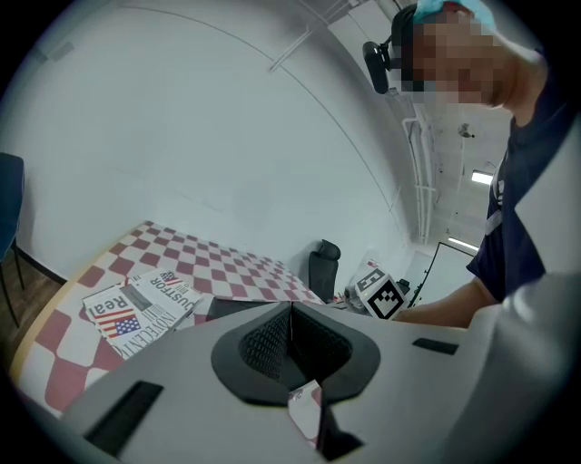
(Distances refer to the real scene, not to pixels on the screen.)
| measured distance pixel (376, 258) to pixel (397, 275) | 144.3 cm |
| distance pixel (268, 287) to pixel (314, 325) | 58.4 cm |
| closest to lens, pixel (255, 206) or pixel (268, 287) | Pixel (268, 287) |
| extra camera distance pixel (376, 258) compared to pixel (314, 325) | 161.2 cm |
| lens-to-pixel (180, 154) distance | 51.6 cm |
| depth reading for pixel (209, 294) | 37.7 cm |
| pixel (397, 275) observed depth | 241.5 cm |
